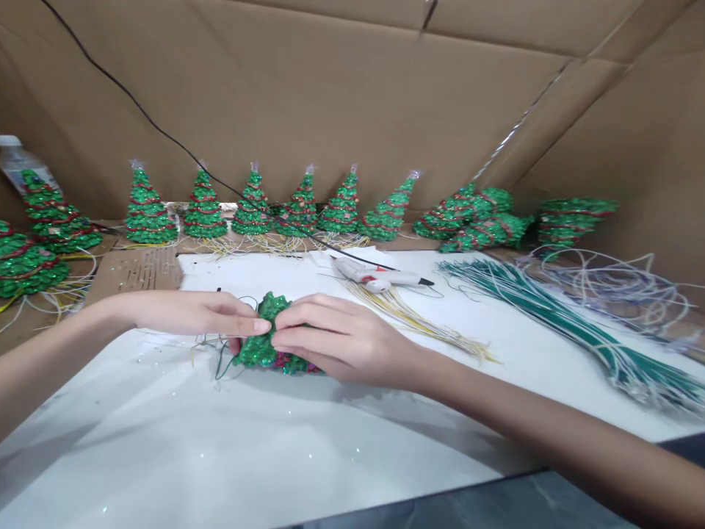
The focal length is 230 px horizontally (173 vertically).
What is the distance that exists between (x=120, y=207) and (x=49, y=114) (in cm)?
22.3

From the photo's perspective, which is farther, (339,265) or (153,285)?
(339,265)

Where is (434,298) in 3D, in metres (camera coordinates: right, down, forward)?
(0.122, 0.074, 0.460)

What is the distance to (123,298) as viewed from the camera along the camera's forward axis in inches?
4.77

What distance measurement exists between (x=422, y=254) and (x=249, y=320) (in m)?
0.489

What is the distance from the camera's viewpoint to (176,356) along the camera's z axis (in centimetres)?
21.1

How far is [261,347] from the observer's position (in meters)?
0.189

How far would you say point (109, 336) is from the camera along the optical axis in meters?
0.115

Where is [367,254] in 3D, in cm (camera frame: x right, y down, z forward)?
(2.5, -2.7, 52.9)

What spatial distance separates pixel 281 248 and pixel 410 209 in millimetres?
432

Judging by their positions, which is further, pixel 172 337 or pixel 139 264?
pixel 139 264

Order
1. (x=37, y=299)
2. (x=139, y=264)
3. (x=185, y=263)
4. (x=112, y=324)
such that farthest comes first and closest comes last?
(x=185, y=263), (x=139, y=264), (x=37, y=299), (x=112, y=324)

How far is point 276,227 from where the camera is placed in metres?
0.539

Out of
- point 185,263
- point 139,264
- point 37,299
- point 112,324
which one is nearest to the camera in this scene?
point 112,324

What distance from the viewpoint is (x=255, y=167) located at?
42.2 cm

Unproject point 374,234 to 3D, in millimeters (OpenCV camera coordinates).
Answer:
(43, -93, 598)

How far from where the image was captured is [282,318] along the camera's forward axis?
0.174 m

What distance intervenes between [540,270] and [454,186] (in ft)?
1.093

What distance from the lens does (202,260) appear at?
14.43 inches

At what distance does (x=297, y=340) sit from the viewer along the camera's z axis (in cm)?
16.1

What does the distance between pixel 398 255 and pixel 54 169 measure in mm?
742

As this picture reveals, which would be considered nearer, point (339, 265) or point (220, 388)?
point (220, 388)

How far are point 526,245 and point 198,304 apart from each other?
0.831m
